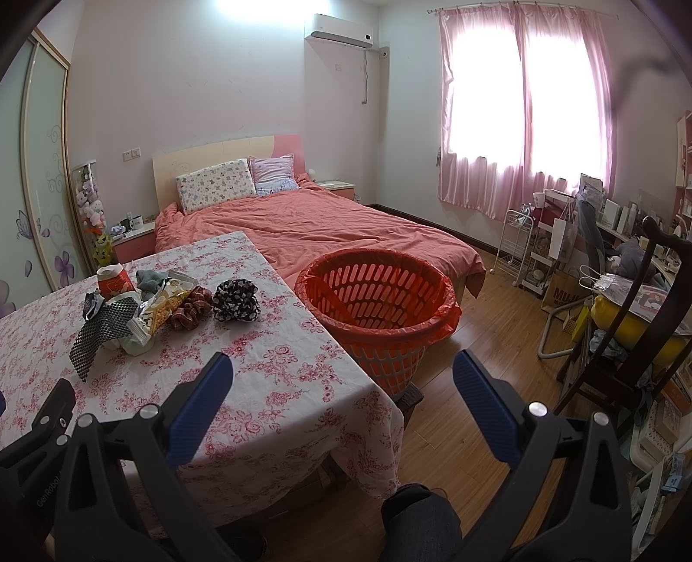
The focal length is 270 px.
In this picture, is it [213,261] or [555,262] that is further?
[555,262]

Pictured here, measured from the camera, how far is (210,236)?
4.607 ft

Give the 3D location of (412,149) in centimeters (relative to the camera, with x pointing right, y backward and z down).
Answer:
(78.1, -276.9, -153.4)

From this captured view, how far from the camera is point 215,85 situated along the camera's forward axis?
1758 mm

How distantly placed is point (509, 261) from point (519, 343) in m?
1.102

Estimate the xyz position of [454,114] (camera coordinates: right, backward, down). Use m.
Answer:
(1.097, -2.154, -1.685)

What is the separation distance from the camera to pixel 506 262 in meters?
2.129

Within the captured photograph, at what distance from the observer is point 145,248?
1.699 metres

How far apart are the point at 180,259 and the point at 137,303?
0.803 feet

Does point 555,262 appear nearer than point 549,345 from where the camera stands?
No

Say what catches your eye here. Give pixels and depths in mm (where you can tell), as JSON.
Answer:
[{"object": "yellow snack bag", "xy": [166, 309], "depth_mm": 312}, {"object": "white rack", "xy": [515, 242], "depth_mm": 2098}, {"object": "black floral scrunchie", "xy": [236, 300], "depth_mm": 346}, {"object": "red cup", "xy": [114, 280], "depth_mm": 332}, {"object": "orange basket", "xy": [380, 303], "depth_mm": 634}, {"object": "dark wooden chair", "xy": [640, 356]}]

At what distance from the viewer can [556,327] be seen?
1385 millimetres

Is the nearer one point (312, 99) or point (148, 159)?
point (148, 159)

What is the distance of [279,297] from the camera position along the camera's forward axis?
419 mm

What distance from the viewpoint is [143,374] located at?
25.4cm

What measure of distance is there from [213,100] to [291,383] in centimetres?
263.7

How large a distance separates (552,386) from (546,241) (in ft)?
3.813

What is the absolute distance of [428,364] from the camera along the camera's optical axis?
1.236 metres
